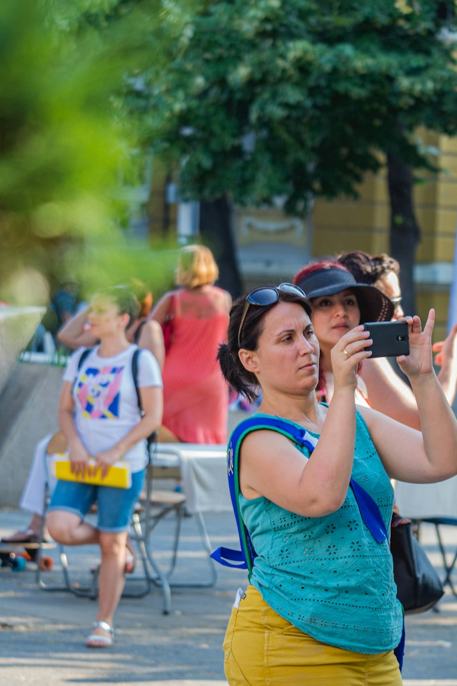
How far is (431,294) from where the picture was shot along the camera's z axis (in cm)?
5444

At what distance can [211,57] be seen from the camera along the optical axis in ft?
110

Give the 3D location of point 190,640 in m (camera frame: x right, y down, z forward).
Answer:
(-0.20, 1.58, 14.29)

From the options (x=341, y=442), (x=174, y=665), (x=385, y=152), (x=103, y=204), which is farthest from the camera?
(x=385, y=152)

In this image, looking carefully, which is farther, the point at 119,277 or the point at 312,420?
the point at 312,420

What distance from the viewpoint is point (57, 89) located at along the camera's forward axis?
72.3 inches

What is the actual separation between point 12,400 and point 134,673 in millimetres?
10403

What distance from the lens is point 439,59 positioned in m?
36.3

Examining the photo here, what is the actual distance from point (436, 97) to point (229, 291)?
33.2ft

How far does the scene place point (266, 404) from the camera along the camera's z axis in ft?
22.3

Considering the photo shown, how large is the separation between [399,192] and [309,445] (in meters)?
34.2

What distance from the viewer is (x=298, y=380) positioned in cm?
670

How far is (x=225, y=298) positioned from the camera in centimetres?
1420

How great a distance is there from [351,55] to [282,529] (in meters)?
29.4

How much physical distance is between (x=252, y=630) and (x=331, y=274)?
2233 mm

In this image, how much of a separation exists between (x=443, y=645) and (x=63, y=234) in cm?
1292

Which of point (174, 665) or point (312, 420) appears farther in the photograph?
point (174, 665)

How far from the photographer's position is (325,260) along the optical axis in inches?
359

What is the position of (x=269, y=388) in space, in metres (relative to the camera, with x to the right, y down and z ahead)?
(0.10, 0.12, 6.78)

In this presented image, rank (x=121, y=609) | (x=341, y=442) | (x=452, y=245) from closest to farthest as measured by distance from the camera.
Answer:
(x=341, y=442)
(x=121, y=609)
(x=452, y=245)

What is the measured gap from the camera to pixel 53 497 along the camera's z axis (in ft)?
47.9

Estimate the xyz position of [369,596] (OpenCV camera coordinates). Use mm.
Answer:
(337, 606, 6452)

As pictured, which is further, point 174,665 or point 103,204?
point 174,665
